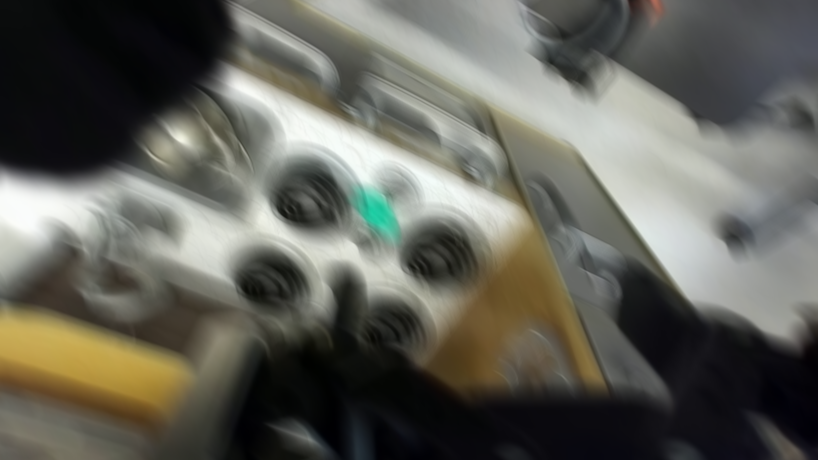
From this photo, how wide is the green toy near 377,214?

4 cm.

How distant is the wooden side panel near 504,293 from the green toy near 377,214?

20 cm.

